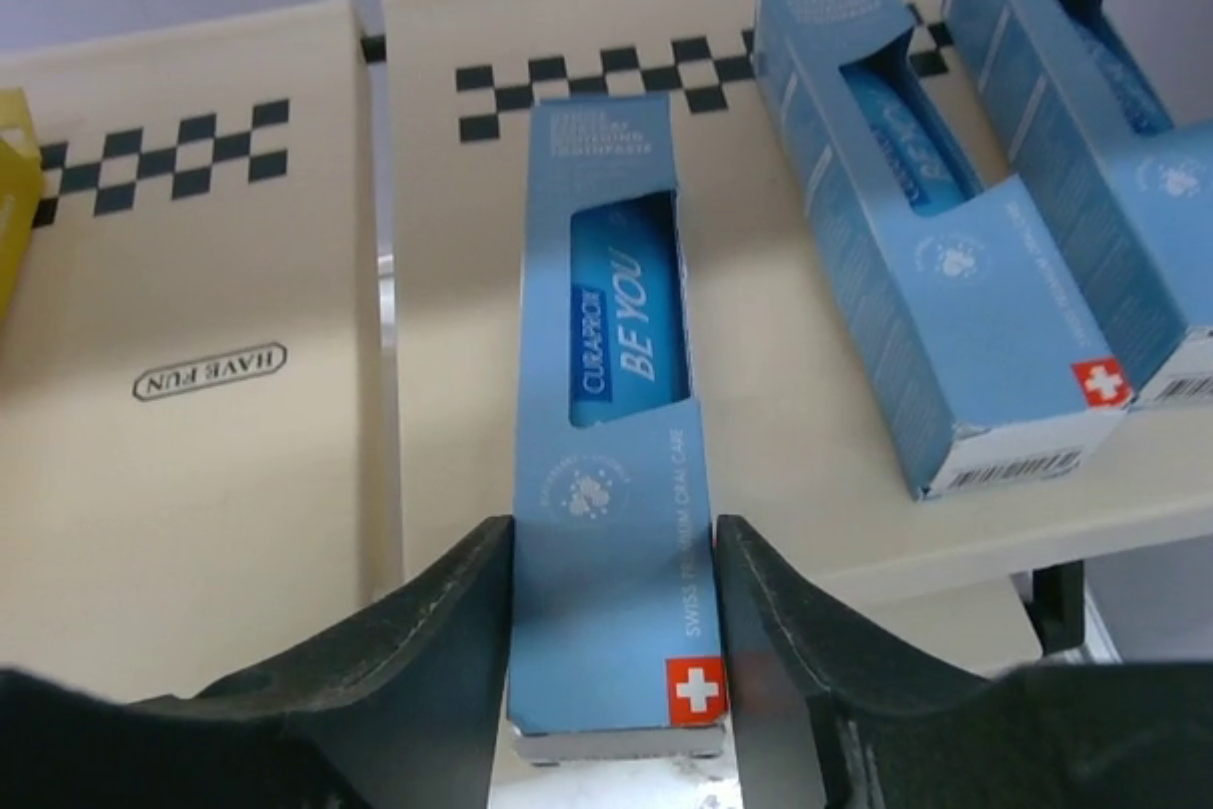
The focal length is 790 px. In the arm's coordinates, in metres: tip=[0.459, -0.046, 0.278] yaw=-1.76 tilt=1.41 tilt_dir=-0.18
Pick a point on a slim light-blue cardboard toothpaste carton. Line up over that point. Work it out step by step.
Slim light-blue cardboard toothpaste carton: pixel (611, 347)
Where the gripper would land: (613, 534)
Offset right in the picture ≈ -0.001 m
Offset up in the picture ≈ 0.042 m
Picture right, in the arm's axes = (cos(yaw), sin(yaw)) = (cos(-1.76), sin(-1.76)) = (-0.188, -0.982)
Picture up, in the arm's axes = (-sin(yaw), cos(yaw)) = (0.982, -0.188)
Move = offset right × picture right + offset up × picture up = -0.001 × (-0.188, -0.982) + 0.042 × (0.982, -0.188) = (0.041, -0.007) m
Target = tip + move = (0.459, -0.046) + (0.041, -0.007) = (0.500, -0.053) m
Length of the move = √(0.041² + (-0.007)²) = 0.042 m
Lined up before the move (within 0.02 m)? 0.042 ≥ 0.02, so no
